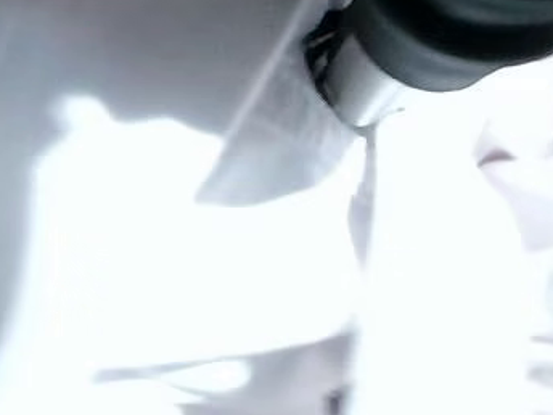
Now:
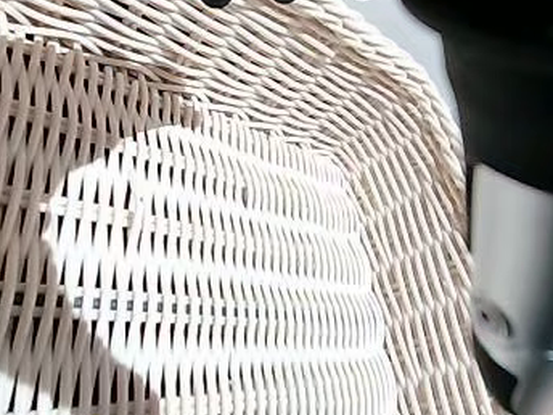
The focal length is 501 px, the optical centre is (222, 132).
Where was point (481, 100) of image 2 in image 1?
on the gripper
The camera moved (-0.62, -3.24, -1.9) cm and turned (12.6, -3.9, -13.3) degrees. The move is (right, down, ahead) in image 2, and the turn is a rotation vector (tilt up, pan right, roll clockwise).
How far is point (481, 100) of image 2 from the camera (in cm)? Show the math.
In image 1: it moves with the camera, so can't triangulate
Depth ≈ 6.2 cm
